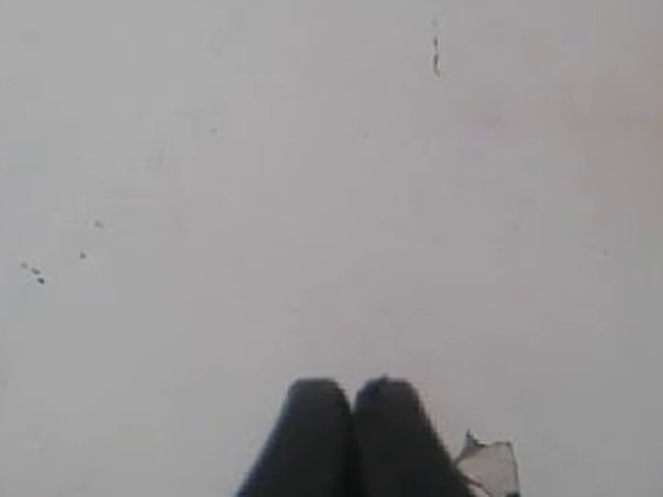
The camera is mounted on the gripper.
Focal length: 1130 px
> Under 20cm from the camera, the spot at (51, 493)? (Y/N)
N
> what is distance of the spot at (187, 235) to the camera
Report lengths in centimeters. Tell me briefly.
Measured from the camera, the spot at (187, 235) is 35cm away.
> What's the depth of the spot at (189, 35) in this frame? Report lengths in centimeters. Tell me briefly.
In this image, the depth of the spot at (189, 35) is roughly 42cm.
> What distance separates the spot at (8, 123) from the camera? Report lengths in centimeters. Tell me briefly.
In this image, the depth of the spot at (8, 123) is roughly 36cm.
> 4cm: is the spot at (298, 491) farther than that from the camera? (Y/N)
Y
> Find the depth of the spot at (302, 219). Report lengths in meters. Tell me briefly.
Measured from the camera, the spot at (302, 219) is 0.37m away.
